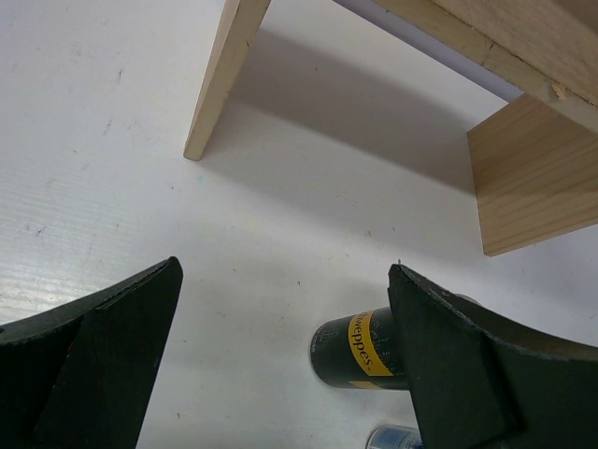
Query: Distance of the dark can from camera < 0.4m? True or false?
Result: true
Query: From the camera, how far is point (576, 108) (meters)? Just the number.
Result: 0.236
